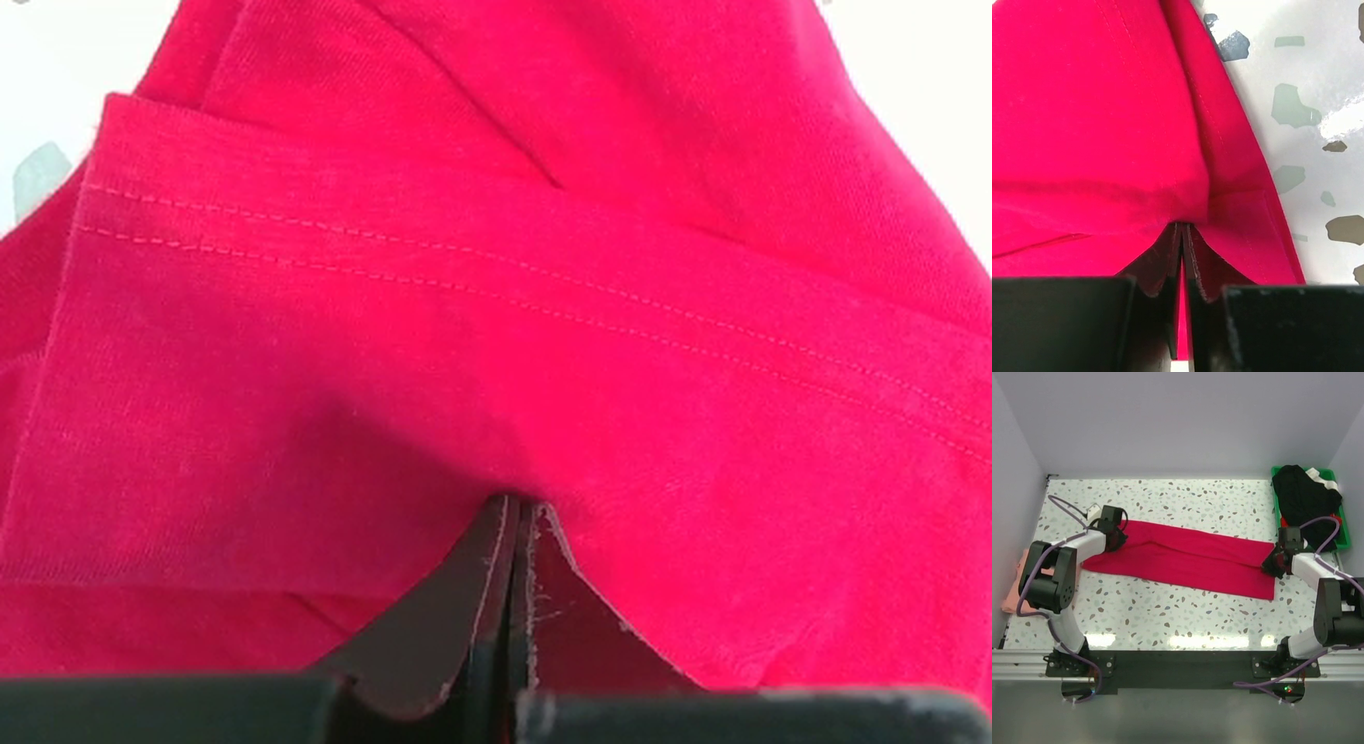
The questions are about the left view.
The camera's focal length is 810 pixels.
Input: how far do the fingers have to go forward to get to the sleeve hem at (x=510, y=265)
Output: about 29 mm
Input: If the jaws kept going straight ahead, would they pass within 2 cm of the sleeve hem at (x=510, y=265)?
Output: no
